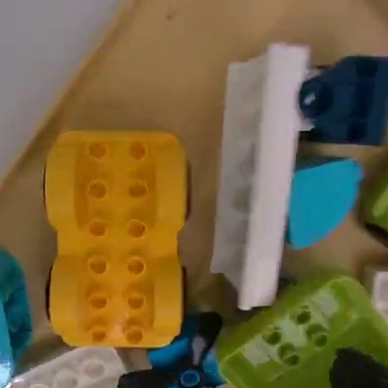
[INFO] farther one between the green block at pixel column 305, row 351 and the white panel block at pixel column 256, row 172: the green block
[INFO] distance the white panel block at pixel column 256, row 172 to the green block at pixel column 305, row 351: 9.6 cm
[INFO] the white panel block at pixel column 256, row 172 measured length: 9.9 cm
